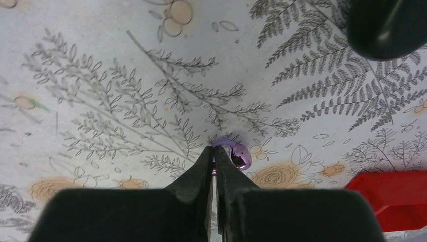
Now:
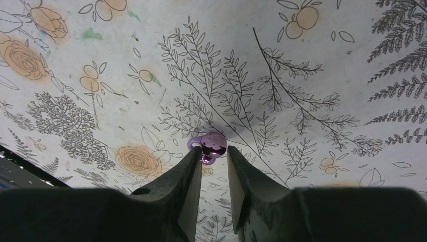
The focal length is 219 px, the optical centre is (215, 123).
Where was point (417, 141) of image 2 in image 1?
[326, 113]
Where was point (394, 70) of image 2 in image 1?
[285, 52]
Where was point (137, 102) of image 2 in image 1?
[29, 133]
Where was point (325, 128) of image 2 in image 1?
[241, 119]
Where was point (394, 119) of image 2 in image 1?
[300, 98]
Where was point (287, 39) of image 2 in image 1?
[169, 37]
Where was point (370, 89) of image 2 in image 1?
[270, 74]
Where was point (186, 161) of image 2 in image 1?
on the gripper
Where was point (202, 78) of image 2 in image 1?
[93, 94]
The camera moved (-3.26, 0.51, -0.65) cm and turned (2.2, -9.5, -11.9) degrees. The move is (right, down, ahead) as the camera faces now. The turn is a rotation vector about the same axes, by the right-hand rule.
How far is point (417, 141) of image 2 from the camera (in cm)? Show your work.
Same point in image 1: (326, 113)
Lens distortion: small
Corrected for the turn = (326, 113) rotated by (-2.2, 9.5, 11.9) degrees = (375, 150)
Shift in x = 375 − 417 = -42 px
Pixels from centre = 375 − 215 = 160 px
Depth = (focal length × move right − pixels from centre × move ahead) / shift = (219 × (-3.26) − 160 × (-0.65)) / (-42) = (-713.94 − (-104)) / (-42) = -609.94 / (-42) = 14.5 cm
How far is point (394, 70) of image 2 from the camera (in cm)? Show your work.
Same point in image 1: (285, 52)
Lens distortion: small
Corrected for the turn = (285, 52) rotated by (-2.2, 9.5, 11.9) degrees = (340, 77)
Shift in x = 340 − 394 = -54 px
Pixels from centre = 340 − 215 = 125 px
Depth = (focal length × move right − pixels from centre × move ahead) / shift = (219 × (-3.26) − 125 × (-0.65)) / (-54) = (-713.94 − (-81.25)) / (-54) = -632.69 / (-54) = 11.7 cm
